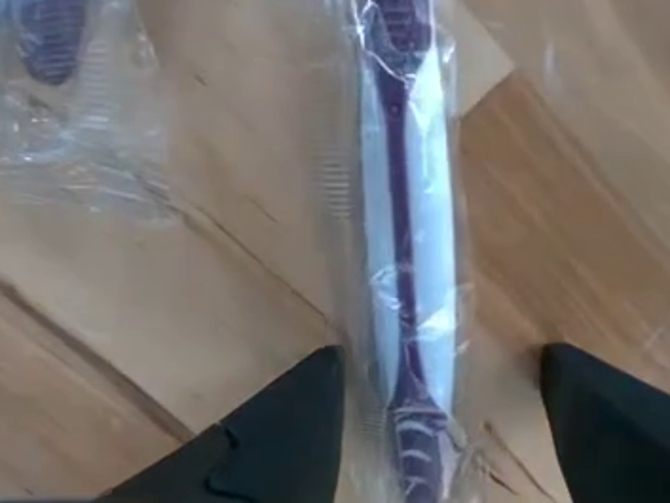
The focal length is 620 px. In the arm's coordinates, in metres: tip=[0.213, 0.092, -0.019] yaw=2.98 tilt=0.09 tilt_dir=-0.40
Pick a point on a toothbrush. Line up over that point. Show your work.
Toothbrush: pixel (405, 111)
Going straight down, the gripper lands at: (456, 364)
Offset right in the image: about -0.008 m
Offset up in the image: about 0.045 m
Image right, in the arm's axes = (cos(yaw), sin(yaw)) = (cos(2.98), sin(2.98)) = (-0.987, 0.161)
Image up, in the arm's axes = (-sin(yaw), cos(yaw)) = (-0.161, -0.987)
Move = offset right * image right + offset up * image up = -0.008 * (-0.987, 0.161) + 0.045 * (-0.161, -0.987) = (0.001, -0.046) m
Goal = tip + move = (0.213, 0.092) + (0.001, -0.046) = (0.214, 0.046) m
Length of the move = sqrt(0.001^2 + (-0.046)^2) = 0.046 m
Lined up already (within 0.02 m)? 0.046 >= 0.02, so no
